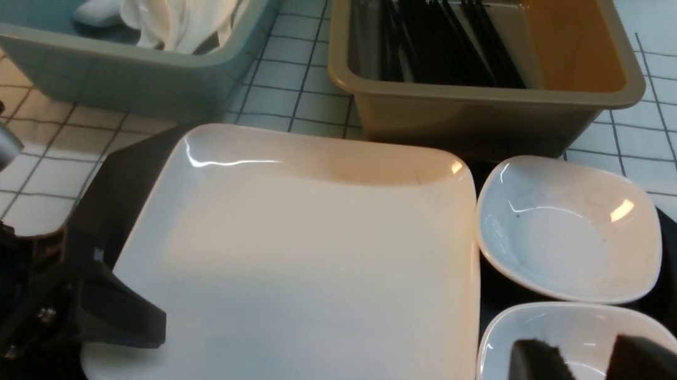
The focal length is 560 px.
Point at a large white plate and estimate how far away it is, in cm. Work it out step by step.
Position in the image: (299, 253)
Edges: (116, 264), (479, 307)
Span in the image = sqrt((479 - 116)**2 + (307 - 264)**2) = 366 px
True span ~ 24.3 cm
Depth = focal length * true span / span in the image = 560 * 24.3 / 366 = 37.2 cm
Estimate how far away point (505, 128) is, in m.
0.439
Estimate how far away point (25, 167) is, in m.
0.452
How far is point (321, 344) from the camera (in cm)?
36.4
